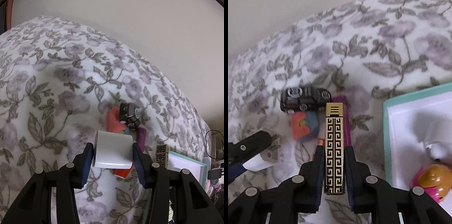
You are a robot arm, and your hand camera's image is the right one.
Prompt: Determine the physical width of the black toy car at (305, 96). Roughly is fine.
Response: ~3cm

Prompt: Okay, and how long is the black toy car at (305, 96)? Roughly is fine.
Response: ~7cm

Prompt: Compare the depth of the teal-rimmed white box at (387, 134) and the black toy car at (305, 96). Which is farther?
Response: the black toy car

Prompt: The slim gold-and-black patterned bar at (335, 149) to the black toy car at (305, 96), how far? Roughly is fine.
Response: ~10cm

